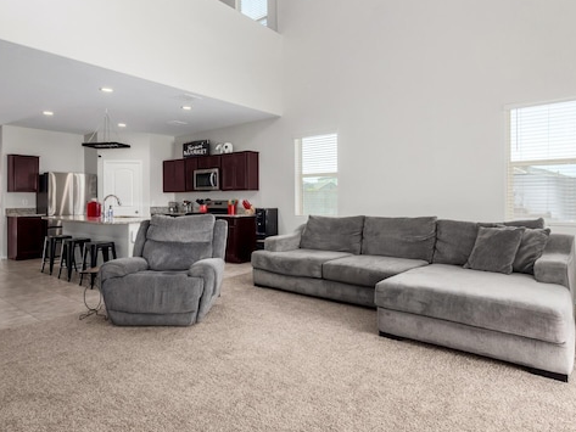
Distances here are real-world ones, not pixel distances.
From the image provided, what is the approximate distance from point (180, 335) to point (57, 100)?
15.0 feet

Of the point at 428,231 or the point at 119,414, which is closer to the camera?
the point at 119,414

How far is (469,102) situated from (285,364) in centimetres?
391

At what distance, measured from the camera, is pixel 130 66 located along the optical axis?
4.63m

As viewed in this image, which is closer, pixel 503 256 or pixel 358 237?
pixel 503 256

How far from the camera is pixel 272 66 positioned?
21.9 ft

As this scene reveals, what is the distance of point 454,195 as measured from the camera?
194 inches

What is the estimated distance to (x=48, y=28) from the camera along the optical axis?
154 inches

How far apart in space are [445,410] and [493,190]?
330 centimetres

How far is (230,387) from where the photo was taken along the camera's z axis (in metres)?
2.39

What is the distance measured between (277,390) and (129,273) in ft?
6.37

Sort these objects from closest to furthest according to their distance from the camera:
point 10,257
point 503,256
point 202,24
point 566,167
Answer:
point 503,256, point 566,167, point 202,24, point 10,257

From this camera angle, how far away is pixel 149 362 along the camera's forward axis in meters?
2.76

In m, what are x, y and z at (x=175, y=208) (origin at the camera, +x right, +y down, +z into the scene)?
(-2.52, -0.18, 8.86)

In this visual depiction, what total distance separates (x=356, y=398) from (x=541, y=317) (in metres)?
1.28

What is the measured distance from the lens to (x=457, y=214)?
4909mm

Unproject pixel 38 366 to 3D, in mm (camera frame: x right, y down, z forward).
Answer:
(-1681, 1014, 2723)

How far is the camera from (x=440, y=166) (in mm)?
5017

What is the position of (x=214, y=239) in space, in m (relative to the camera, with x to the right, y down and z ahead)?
(-0.76, 0.24, 4.10)

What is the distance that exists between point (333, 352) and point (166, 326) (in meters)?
1.50

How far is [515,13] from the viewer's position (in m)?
4.35

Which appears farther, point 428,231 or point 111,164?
point 111,164

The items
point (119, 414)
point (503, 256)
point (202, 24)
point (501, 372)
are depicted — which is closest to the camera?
point (119, 414)
